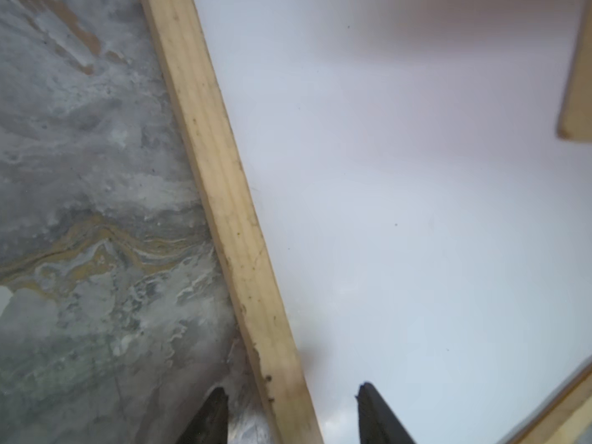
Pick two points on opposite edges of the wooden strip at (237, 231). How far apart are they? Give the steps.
Real size ≈ 1.6 cm
Edge pixels: (213, 239), (258, 225)
Apparent size = √((258 - 213)² + (239 - 225)²) = 47 px
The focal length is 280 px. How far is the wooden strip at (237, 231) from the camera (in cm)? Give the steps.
Distance from the camera = focal length × real size / apparent size = 280 × 1.6 / 47 = 9.5 cm
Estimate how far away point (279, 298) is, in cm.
10.2
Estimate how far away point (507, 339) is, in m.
0.17
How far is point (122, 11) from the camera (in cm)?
10.3
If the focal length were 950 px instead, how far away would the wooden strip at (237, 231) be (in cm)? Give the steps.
Distance from the camera = focal length × real size / apparent size = 950 × 1.6 / 47 = 32.3 cm
